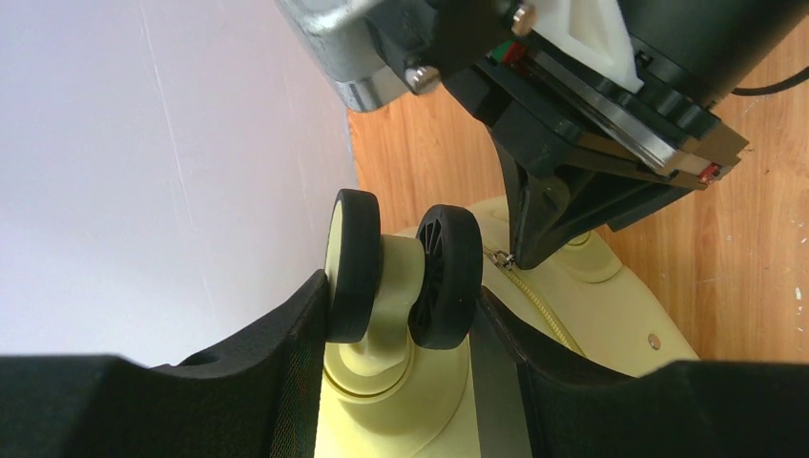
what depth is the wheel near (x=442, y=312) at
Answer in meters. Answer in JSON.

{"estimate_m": 0.133}

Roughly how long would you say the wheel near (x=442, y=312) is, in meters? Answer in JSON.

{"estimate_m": 0.049}

